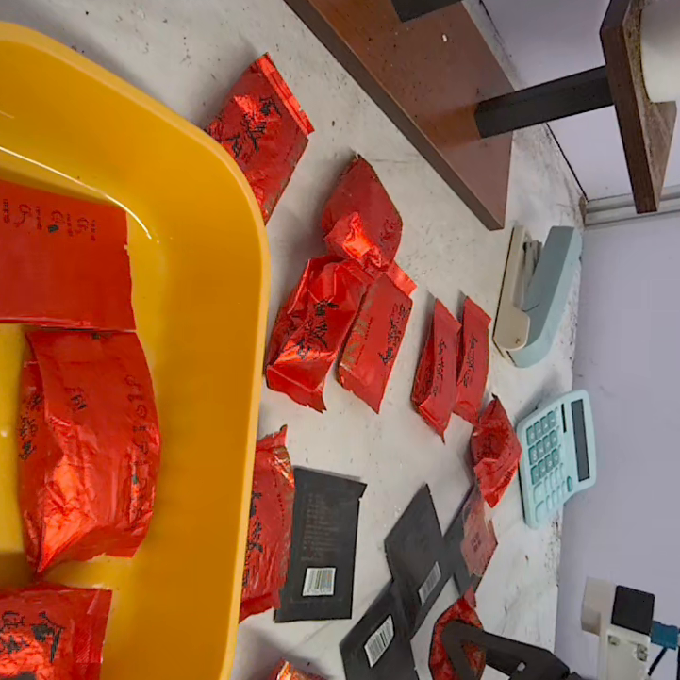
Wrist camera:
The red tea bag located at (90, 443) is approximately 0.058 m in width.
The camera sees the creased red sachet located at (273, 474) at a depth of 0.361 m.
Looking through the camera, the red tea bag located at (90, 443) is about 0.263 m away.
